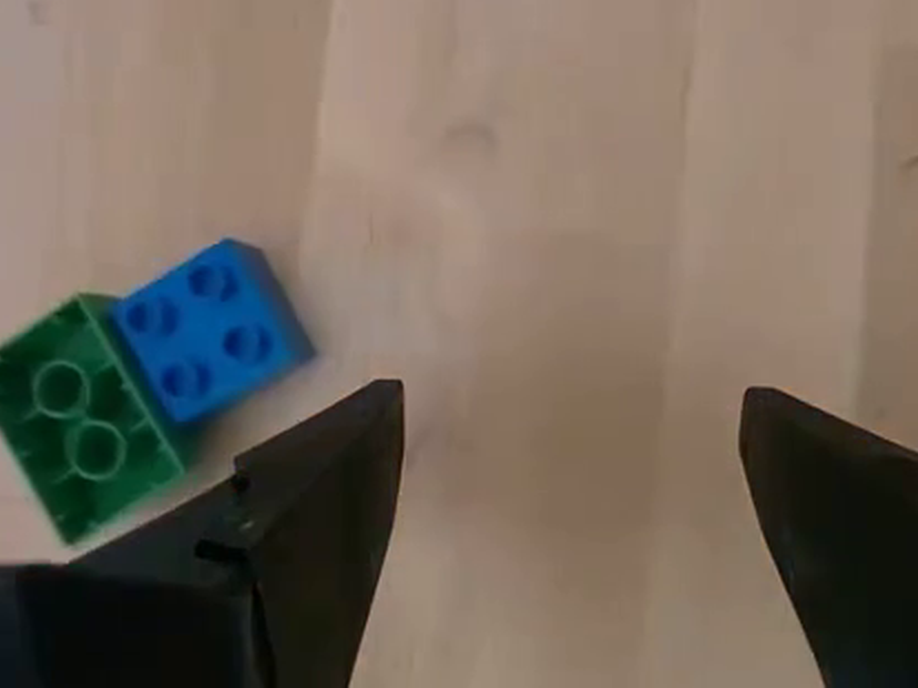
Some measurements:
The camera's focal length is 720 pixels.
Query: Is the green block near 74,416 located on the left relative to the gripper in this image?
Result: Yes
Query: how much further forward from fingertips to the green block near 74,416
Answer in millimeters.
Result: 43
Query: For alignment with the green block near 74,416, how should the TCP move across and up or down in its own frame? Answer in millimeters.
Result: 109 left, 24 down
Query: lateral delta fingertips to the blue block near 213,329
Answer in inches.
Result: 3.1 left
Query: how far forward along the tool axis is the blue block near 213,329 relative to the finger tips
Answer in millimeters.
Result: 50
